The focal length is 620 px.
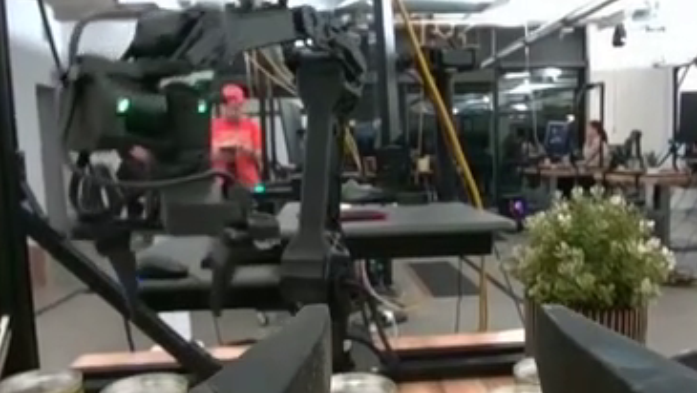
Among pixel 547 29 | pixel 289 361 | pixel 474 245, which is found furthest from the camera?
pixel 547 29

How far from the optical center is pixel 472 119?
521.0cm

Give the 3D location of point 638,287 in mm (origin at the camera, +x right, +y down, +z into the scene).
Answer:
(295, 92, 607)

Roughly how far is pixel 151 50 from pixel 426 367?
47.6 cm

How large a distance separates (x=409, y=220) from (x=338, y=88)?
46.9 centimetres

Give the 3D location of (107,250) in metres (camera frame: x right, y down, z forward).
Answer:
(-0.202, 0.047, 0.534)

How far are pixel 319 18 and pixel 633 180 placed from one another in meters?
4.14

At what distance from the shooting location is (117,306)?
754mm

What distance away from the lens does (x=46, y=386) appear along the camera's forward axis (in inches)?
20.51

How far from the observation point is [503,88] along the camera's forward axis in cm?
520.1

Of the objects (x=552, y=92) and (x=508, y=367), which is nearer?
(x=508, y=367)

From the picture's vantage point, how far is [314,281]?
713 millimetres

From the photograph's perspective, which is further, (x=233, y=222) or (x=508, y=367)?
(x=508, y=367)

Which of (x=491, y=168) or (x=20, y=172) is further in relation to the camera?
(x=491, y=168)

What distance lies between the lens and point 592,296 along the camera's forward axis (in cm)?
60.7

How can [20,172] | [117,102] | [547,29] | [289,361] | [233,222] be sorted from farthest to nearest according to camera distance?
[547,29] > [20,172] > [233,222] > [117,102] > [289,361]

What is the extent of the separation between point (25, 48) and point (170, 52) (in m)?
5.03

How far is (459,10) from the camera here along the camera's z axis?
498.9 centimetres

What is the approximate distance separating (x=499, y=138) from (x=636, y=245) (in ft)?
15.36

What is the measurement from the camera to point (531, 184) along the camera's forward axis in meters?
5.09

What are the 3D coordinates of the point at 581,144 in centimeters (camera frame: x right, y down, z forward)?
(194.9, -43.6, 507.7)

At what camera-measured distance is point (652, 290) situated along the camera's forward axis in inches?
23.72

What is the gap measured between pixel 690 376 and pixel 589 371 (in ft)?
0.04
